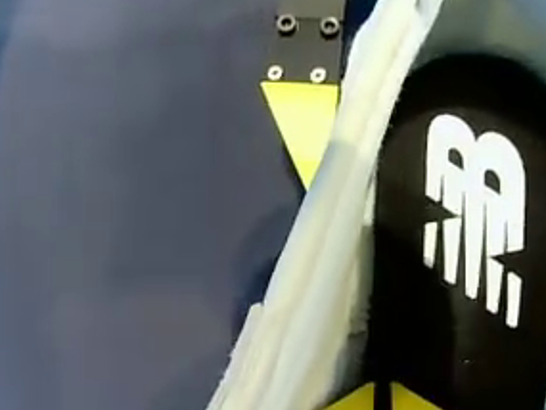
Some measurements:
[request] How much larger is the depth of the surface at column 100, row 48 than that of the black insole located at column 474, row 227? In millimeters, please. Tell me briefly.
[reply] 86 mm behind.
[request] Tell which is farther away: the surface at column 81, row 181 or the surface at column 318, row 56. Answer in a sentence.
[reply] That's the surface at column 81, row 181.
[request] From where this photo was taken, how far away is the surface at column 75, row 100? In millimeters, please. Tell me briefly.
[reply] 183 mm, roughly.
[request] Camera-to-surface at column 428, row 169 range? In millimeters, please. Tell me briefly.
[reply] 108 mm or so.
[request] I need to know: is the surface at column 85, row 301 nearer the camera than the surface at column 439, row 265 is? Reply YES or NO.
[reply] NO.
[request] how far between the black insole located at column 474, row 227 and the surface at column 85, row 301
In millimeters, please. Tell me briefly.
[reply] ~156 mm
[request] Please determine how far apart the surface at column 439, row 265 and the surface at column 75, row 100 are. In millimeters, please. Tell me briefly.
[reply] Around 182 mm, point to point.
